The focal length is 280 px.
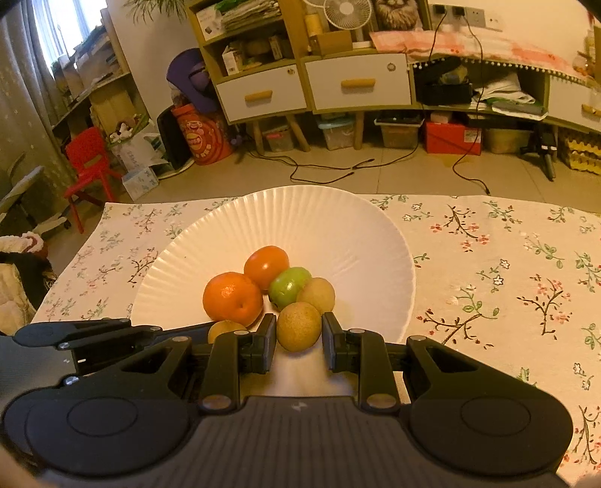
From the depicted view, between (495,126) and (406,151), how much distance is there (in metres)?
0.38

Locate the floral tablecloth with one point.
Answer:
(507, 270)

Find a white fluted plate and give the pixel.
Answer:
(338, 225)

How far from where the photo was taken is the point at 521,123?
0.71 meters

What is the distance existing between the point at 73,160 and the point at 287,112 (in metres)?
1.35

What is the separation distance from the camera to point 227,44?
89.8 centimetres

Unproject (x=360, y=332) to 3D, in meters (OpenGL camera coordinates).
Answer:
(0.023, -0.028, -0.098)

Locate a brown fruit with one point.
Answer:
(316, 294)

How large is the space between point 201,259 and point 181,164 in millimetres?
1332

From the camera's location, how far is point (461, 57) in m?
0.62

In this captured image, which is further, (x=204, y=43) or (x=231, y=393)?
(x=204, y=43)

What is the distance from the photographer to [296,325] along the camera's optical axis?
0.14 metres

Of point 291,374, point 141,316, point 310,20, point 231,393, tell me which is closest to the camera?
point 231,393

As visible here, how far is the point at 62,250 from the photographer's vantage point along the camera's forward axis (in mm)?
1219

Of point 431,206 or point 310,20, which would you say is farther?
point 310,20

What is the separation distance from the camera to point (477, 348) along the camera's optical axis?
0.474 ft

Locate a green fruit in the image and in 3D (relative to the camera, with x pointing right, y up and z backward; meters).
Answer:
(289, 286), at (-0.006, -0.021, -0.190)

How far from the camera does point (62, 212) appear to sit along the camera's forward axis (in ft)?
5.29

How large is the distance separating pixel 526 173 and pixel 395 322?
1.03 m

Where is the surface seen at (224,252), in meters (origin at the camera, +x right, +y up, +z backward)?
(-0.066, 0.003, -0.245)

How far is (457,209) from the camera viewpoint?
232 mm
